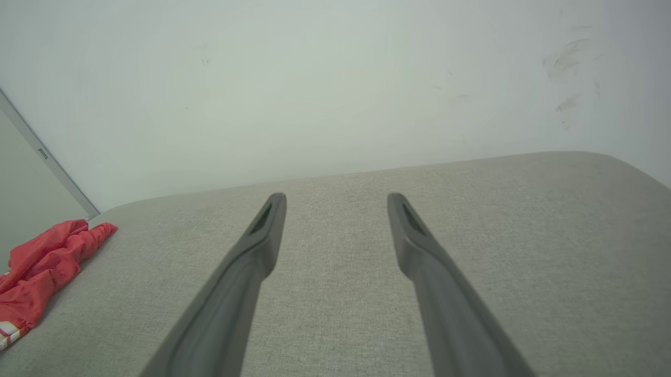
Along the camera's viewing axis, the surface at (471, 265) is 25.9 centimeters out.
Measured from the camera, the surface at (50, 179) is 80.4 centimeters away.
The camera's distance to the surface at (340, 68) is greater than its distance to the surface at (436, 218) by 21.8 centimeters.
